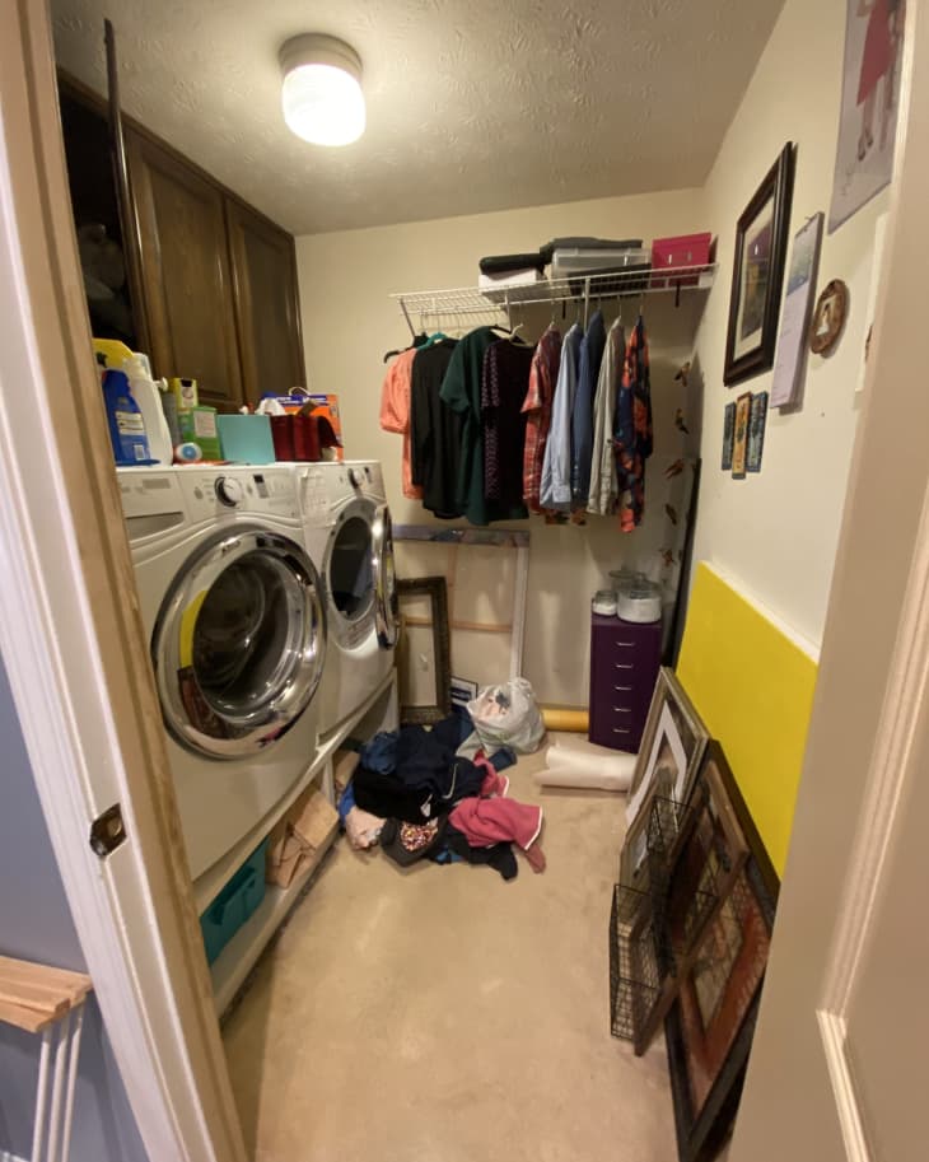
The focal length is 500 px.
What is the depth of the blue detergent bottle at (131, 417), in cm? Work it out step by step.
Edge pixels: (110, 368), (136, 465)
Actual size ≈ 24.2 cm
Size in pixels = √((136 − 110)² + (465 − 368)²) = 100 px
Depth = focal length × actual size / size in pixels = 500 × 24.2 / 100 = 121.0 cm
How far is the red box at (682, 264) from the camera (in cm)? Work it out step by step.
Edge pixels: (650, 260), (714, 260)
Actual size ≈ 22.9 cm
Size in pixels = 714 − 650 = 64 px
Depth = focal length × actual size / size in pixels = 500 × 22.9 / 64 = 178.9 cm
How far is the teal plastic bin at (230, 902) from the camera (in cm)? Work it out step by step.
Edge pixels: (267, 841), (208, 964)
Actual size ≈ 36.7 cm
Size in pixels = √((267 − 208)² + (964 − 841)²) = 136 px
Depth = focal length × actual size / size in pixels = 500 × 36.7 / 136 = 134.9 cm
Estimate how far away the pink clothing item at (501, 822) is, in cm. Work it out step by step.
Edge pixels: (448, 819), (542, 824)
Actual size ≈ 33.6 cm
Size in pixels = √((542 − 448)² + (824 − 819)²) = 94 px
Depth = focal length × actual size / size in pixels = 500 × 33.6 / 94 = 178.7 cm
